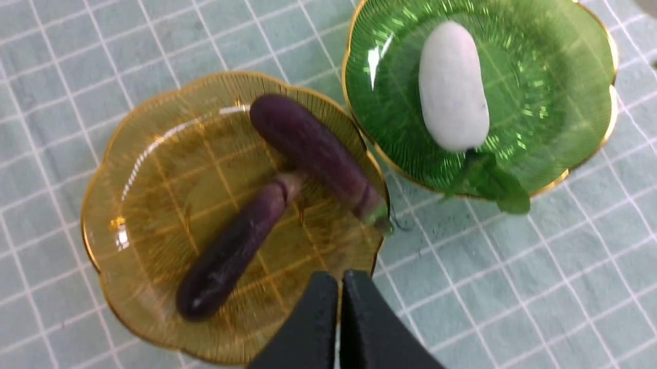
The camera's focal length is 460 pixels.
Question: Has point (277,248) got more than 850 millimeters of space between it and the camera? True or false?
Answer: false

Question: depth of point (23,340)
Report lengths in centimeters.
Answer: That's 39.1 centimeters.

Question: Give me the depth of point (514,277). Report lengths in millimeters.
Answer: The camera is 416 millimeters from point (514,277).

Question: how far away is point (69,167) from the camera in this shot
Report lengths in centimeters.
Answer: The depth is 42.2 centimeters.

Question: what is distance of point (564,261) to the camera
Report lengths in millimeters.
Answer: Somewhere near 421 millimeters.

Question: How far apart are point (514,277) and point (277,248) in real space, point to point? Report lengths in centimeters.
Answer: I get 21.3 centimeters.

